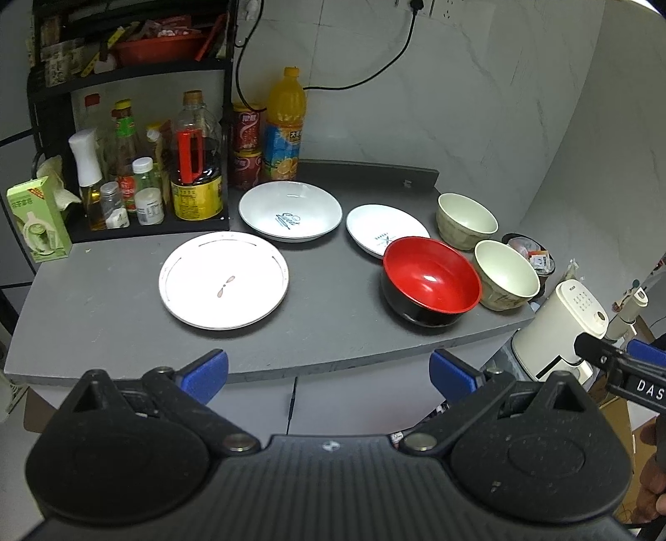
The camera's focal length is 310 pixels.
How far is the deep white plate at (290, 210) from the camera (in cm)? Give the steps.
Real size ≈ 20.1 cm
Edge pixels: (238, 204), (341, 219)
Apparent size = sqrt((341 - 238)^2 + (219 - 204)^2) = 104 px
Distance = focal length * real size / apparent size = 310 * 20.1 / 104 = 59.9 cm
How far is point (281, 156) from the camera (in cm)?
60.6
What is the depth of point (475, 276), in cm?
47.5
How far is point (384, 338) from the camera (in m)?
0.452
